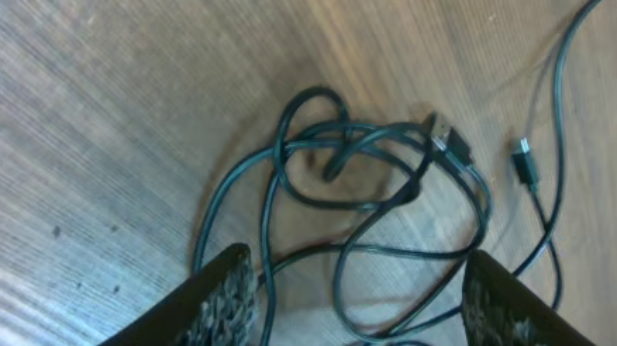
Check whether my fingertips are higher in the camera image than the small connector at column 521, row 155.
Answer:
No.
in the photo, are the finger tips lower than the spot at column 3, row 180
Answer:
Yes.
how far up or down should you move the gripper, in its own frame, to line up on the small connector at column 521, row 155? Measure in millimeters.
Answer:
Go 51 mm down.
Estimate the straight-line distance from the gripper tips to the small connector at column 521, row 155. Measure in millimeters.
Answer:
158 mm from the fingertips.
